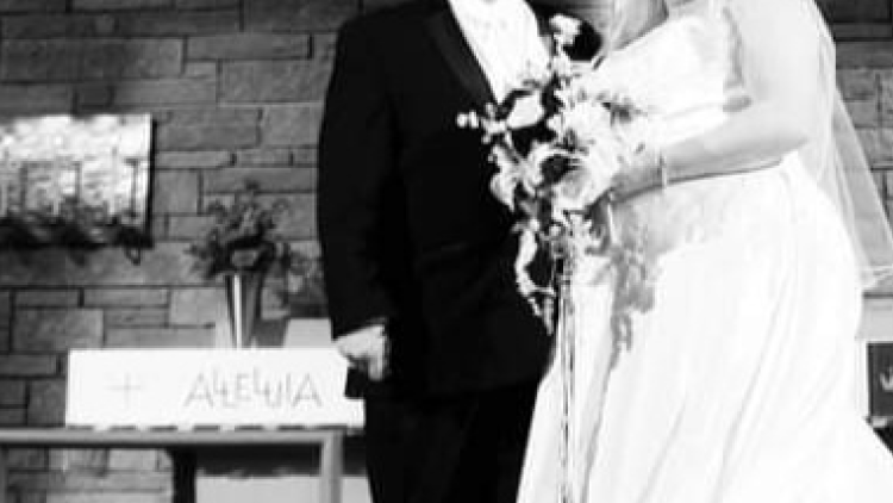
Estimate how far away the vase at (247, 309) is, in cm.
571.5
